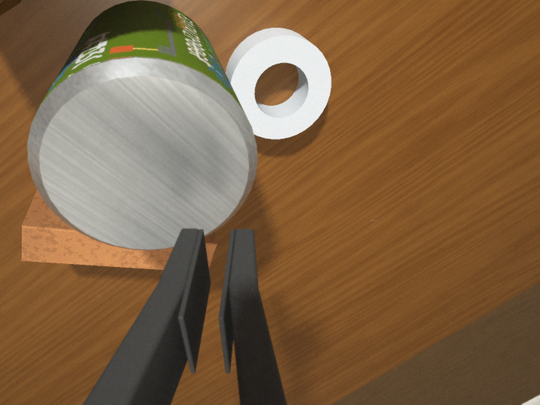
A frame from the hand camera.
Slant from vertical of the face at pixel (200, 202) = 90°
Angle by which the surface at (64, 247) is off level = 0°
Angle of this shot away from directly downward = 38°
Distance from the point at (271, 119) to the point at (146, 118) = 0.120 m
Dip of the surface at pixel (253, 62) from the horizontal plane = 0°
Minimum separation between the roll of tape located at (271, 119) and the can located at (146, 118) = 0.004 m
